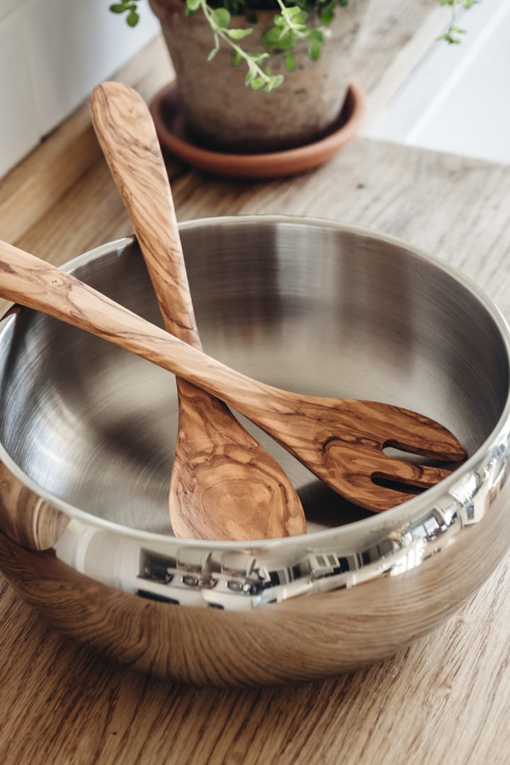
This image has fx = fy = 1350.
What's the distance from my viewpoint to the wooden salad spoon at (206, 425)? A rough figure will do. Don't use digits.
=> Sixty-eight centimetres
